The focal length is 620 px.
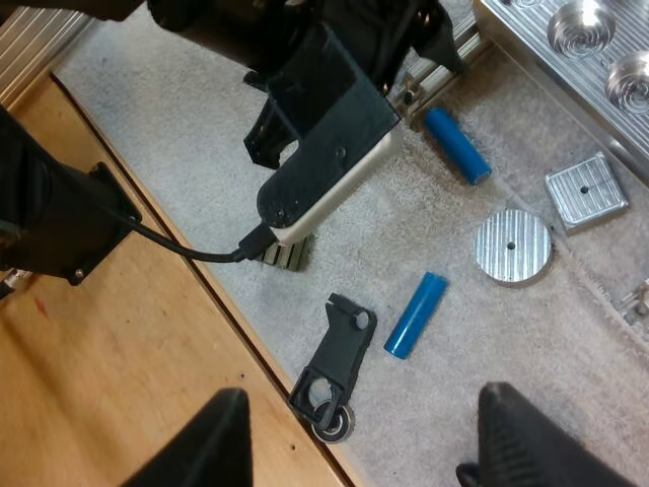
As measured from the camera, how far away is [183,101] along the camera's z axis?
0.571 m

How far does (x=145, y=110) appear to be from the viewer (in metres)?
0.586

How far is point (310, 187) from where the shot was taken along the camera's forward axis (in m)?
0.286

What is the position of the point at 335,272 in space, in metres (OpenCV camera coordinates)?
(0.002, 0.015, 0.484)

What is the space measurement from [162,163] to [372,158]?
1.114 ft

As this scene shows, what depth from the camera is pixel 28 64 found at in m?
0.636

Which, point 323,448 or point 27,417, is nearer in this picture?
point 323,448

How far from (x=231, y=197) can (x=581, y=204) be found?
0.281m

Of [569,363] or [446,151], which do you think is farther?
[446,151]

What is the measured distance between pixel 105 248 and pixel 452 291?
32.0 centimetres

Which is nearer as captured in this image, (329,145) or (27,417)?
(329,145)

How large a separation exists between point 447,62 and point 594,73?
101mm

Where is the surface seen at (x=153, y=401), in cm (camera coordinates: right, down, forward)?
(-15.0, 12.4, 52.2)

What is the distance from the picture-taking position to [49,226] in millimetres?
502

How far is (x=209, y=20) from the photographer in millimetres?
257

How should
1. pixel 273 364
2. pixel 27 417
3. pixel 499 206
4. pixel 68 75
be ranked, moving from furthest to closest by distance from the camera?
pixel 68 75, pixel 27 417, pixel 273 364, pixel 499 206

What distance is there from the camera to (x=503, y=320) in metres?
0.432

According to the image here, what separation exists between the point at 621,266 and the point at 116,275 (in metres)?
0.416

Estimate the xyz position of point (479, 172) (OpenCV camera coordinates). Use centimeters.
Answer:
(10.5, -5.8, 44.4)

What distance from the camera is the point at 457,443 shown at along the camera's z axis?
16.86 inches

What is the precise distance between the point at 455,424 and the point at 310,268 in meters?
0.161

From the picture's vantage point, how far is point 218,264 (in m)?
0.524

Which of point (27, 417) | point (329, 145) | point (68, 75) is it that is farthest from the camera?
point (68, 75)
